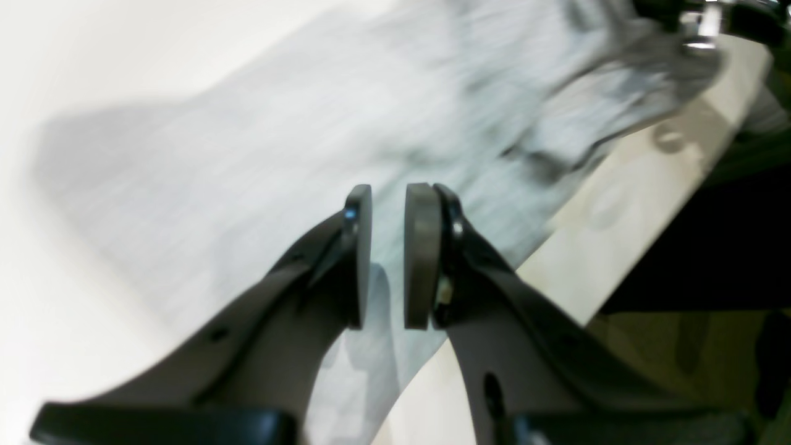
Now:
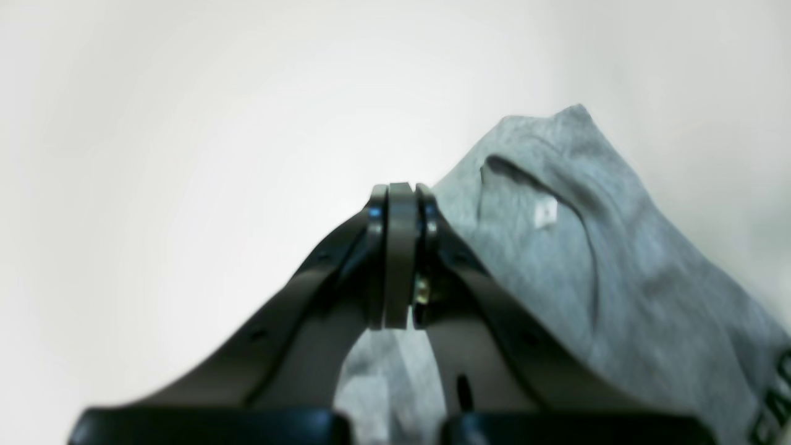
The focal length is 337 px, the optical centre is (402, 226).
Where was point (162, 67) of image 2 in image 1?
out of view
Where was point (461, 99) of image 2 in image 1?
out of view
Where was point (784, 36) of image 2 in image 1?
out of view
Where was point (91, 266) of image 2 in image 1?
out of view
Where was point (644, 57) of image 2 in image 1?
out of view
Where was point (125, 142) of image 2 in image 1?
out of view
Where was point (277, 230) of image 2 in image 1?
out of view
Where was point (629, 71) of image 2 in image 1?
out of view
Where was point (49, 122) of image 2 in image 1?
out of view
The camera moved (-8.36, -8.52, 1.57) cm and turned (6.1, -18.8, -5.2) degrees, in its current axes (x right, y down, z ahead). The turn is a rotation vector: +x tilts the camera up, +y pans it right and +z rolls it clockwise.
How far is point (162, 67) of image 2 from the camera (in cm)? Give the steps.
Match in image 1: out of view, so can't triangulate
Depth ≈ 24.3 cm
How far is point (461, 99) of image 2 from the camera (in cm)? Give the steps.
Match in image 1: out of view, so can't triangulate
Depth ≈ 24.0 cm
